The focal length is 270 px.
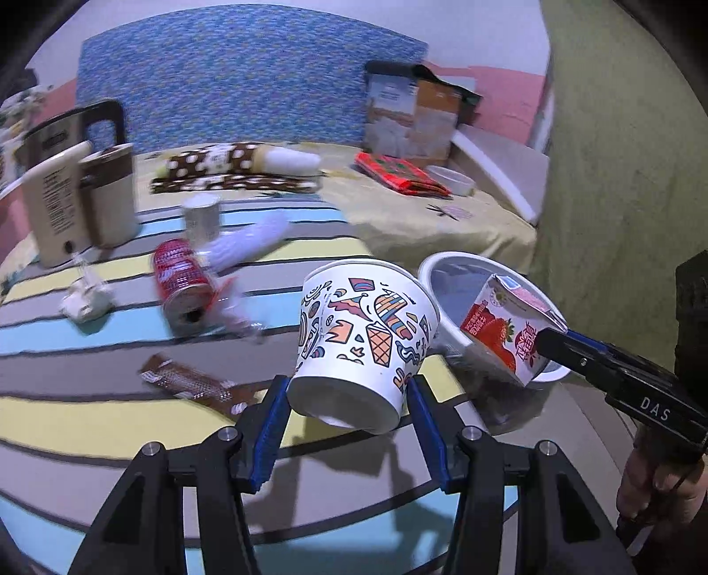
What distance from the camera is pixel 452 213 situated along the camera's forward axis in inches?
31.81

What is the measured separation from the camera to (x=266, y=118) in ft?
3.590

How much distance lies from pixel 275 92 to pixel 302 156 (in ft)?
2.622

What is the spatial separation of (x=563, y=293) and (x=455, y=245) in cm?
56.0

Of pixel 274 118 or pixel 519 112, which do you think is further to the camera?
pixel 274 118

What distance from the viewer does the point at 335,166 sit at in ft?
3.294

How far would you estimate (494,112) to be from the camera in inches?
38.28

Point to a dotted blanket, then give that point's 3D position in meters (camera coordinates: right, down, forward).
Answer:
(221, 170), at (-0.366, -0.391, 0.630)

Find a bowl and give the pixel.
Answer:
(451, 178)

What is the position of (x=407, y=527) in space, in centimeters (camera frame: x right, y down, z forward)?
(3.4, 13.1, 12.2)

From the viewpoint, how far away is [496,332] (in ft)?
0.570

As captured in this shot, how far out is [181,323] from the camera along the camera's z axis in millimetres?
189

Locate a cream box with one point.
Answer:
[55, 207]

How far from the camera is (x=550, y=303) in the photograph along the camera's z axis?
0.345 meters

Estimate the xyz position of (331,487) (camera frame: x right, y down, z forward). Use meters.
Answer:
(-0.012, 0.106, 0.137)

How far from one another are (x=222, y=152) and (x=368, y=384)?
786 mm

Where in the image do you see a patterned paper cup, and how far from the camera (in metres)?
[367, 340], 0.108 metres

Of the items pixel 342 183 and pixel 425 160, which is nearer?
pixel 342 183

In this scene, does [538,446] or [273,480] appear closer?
[538,446]

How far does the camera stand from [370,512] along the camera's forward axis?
128mm

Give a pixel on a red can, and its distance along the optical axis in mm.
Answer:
(181,278), 179 mm

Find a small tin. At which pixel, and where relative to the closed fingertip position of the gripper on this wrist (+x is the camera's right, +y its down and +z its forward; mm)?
(202,217), offset (-168, -139, 131)

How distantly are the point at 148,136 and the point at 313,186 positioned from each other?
1.047m
